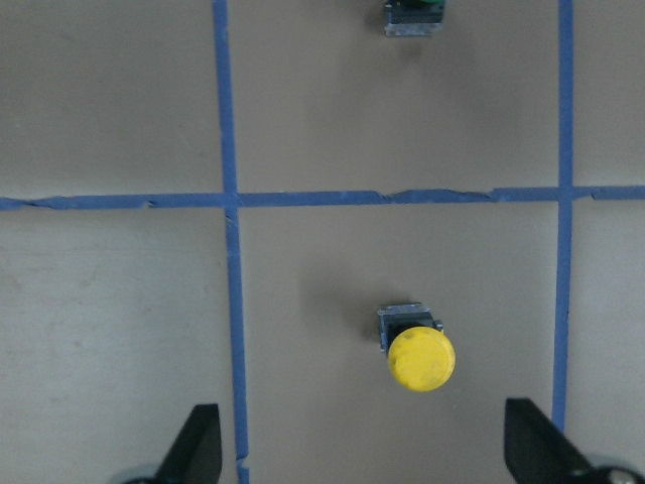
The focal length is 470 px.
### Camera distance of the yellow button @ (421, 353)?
around 0.258 metres

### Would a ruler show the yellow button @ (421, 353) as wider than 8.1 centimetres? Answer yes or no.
no

